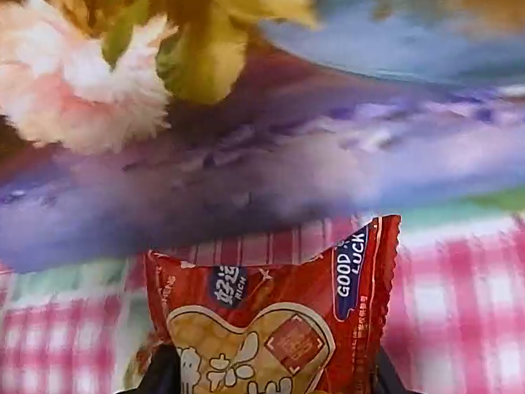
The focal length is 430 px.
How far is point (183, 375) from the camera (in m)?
0.102
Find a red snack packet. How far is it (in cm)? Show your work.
Position in the image: (275, 346)
Edge pixels: (172, 342), (376, 353)
Size in the image = √((376 − 172)² + (353 − 342)²) = 204 px
Real size ≈ 5.1 cm
Distance from the camera = focal length × real size / size in the image = 430 × 5.1 / 204 = 10.8 cm
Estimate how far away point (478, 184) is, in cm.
14.3
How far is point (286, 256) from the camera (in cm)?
17.6
